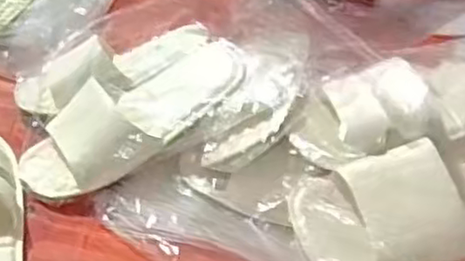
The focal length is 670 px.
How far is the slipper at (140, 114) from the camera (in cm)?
69.4
